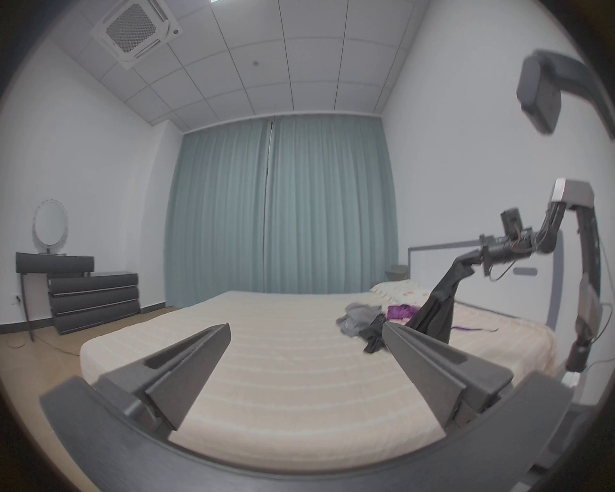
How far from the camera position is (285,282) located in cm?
196.2

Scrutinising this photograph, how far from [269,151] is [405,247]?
7.129 feet

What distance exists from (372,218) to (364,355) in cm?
174.4

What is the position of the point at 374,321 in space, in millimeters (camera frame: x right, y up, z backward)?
(361, -407, -806)

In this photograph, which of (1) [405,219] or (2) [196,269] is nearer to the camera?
(1) [405,219]

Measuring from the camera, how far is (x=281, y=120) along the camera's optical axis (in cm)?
211.9

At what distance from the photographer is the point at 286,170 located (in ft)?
6.738

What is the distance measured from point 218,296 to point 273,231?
980 millimetres

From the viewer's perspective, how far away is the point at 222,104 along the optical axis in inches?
69.05

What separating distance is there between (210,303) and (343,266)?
4.795 feet

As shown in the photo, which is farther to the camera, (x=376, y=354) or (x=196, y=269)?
(x=196, y=269)

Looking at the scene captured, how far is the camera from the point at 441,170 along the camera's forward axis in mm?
1069

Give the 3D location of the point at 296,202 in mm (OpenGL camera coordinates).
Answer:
(-128, 535, -2020)

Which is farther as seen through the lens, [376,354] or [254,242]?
[254,242]

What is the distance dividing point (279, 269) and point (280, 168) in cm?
131.4

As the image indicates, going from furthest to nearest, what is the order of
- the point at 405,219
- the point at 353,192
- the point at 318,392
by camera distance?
the point at 353,192 → the point at 405,219 → the point at 318,392

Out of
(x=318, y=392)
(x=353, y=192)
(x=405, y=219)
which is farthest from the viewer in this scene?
(x=353, y=192)

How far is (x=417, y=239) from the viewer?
1.532 metres

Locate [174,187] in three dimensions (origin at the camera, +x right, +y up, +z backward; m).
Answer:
(-2.113, 0.922, -2.107)

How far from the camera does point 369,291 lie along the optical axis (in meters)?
1.631

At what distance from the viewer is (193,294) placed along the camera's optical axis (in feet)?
6.552

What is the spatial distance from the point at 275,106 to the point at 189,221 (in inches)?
81.83

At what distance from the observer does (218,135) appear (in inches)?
84.36
